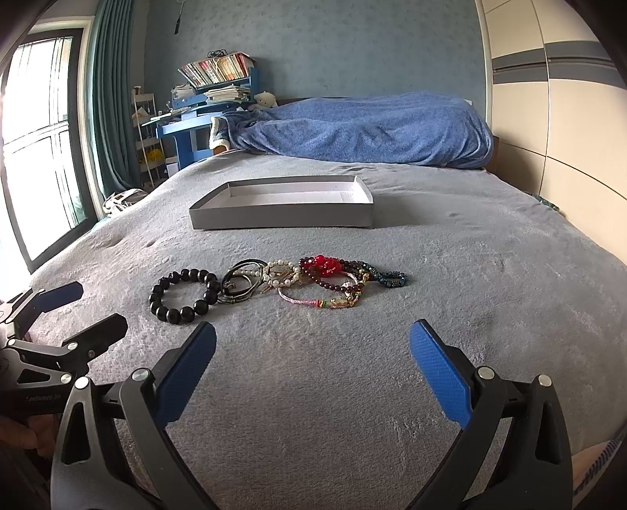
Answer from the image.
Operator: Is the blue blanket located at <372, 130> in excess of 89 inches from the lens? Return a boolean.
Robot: False
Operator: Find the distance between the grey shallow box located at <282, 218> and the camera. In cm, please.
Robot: Approximately 35.2 centimeters.
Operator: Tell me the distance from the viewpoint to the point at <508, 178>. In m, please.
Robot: I'd say 1.202 meters.
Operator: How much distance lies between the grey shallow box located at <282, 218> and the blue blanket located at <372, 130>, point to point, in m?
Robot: approx 0.880 meters
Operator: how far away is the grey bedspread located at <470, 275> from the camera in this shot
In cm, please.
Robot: The camera is 24.0 centimeters from the grey bedspread located at <470, 275>.
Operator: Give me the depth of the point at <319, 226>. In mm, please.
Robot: The point at <319, 226> sits about 360 millimeters away.
